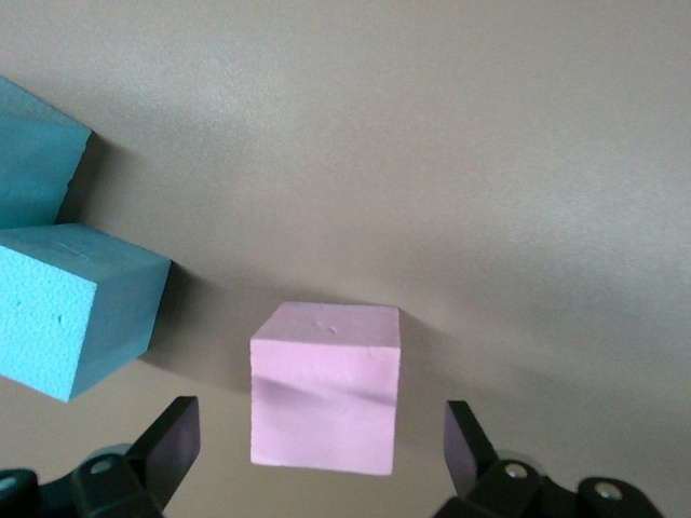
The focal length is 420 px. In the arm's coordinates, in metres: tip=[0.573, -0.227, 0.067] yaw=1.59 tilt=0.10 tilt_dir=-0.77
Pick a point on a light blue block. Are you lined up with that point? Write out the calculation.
Light blue block: pixel (77, 313)
Going straight down, the gripper lands at: (326, 405)
Offset right in the picture ≈ -0.105 m
Offset up in the picture ≈ 0.040 m
Picture right, in the arm's axes = (cos(yaw), sin(yaw)) = (cos(1.59), sin(1.59)) = (-0.019, 1.000)
Picture up, in the arm's axes = (-sin(yaw), cos(yaw)) = (-1.000, -0.019)
Move = offset right × picture right + offset up × picture up = -0.105 × (-0.019, 1.000) + 0.040 × (-1.000, -0.019) = (-0.038, -0.106) m
New position = tip + move = (0.573, -0.227) + (-0.038, -0.106) = (0.535, -0.333) m
Length of the move = √((-0.038)² + (-0.106)²) = 0.113 m
Lined up (within 0.02 m)? 0.113 ≥ 0.02, so no
